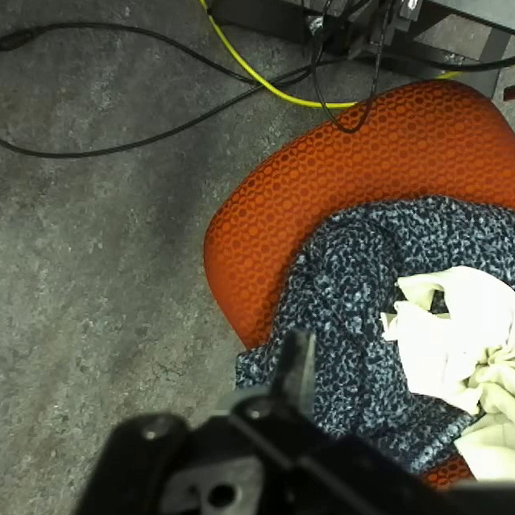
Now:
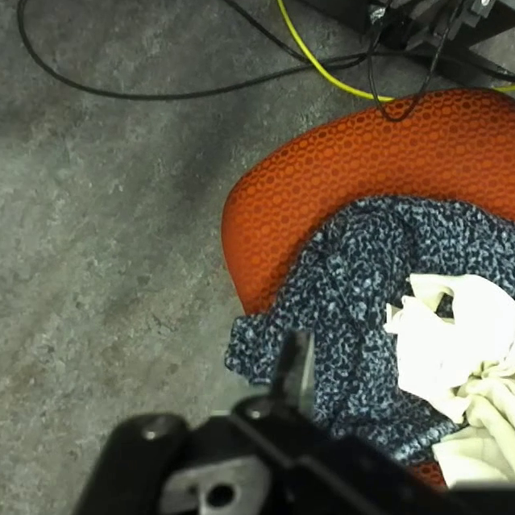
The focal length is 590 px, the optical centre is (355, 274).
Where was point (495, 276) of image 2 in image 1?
[480, 263]
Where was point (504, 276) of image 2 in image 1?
[489, 261]
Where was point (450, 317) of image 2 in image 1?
[445, 312]
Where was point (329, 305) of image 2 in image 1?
[325, 326]
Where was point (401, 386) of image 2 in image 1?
[412, 389]
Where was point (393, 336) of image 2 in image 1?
[393, 343]
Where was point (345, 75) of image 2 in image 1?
[297, 89]
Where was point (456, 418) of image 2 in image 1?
[472, 409]
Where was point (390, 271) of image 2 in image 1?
[377, 279]
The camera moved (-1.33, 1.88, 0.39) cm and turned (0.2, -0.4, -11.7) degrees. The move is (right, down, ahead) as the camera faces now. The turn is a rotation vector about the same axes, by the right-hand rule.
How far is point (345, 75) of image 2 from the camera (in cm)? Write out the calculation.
Same point in image 1: (297, 89)
Lens distortion: small
With the camera's turn undone = (297, 89) rotated by (-0.2, 0.4, 11.7) degrees = (340, 84)
Shift in y = 84 - 75 = 9 px, too small to triangulate
Estimated depth ≈ 123.9 cm
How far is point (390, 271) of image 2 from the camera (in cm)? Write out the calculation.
Same point in image 1: (377, 279)
Lens distortion: small
With the camera's turn undone = (377, 279) rotated by (-0.2, 0.4, 11.7) degrees = (379, 286)
Shift in y = 286 - 271 = 15 px
Pixels from centre = 286 - 274 = 12 px
Depth = (focal length * move down - pixels from centre * move ahead) / shift = (590 * 1.88 - 12 * 0.39) / 15 = (1109.2 - 4.68) / 15 = 1104.52 / 15 = 73.6 cm
